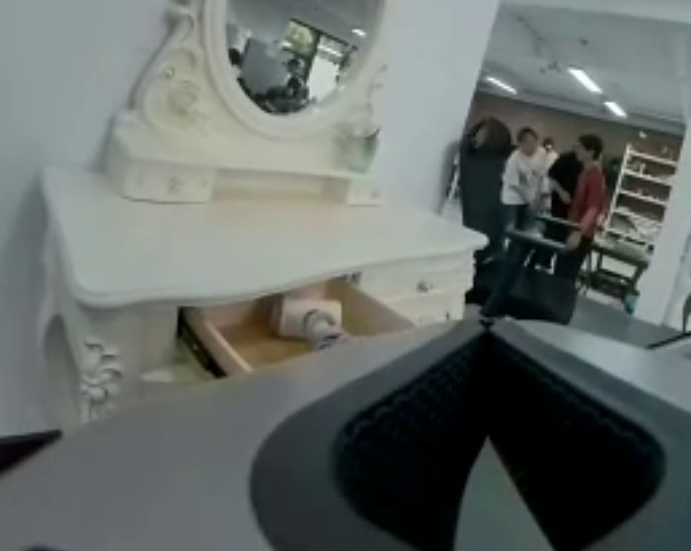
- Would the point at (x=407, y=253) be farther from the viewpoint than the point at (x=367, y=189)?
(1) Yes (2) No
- 2
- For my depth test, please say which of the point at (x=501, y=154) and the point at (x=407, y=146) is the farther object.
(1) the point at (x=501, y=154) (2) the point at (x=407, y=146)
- 1
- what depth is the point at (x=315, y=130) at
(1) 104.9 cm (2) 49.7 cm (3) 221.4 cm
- 1
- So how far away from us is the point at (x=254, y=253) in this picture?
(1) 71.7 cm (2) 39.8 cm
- 1
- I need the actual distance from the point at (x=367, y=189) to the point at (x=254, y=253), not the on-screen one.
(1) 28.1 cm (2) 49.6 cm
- 2
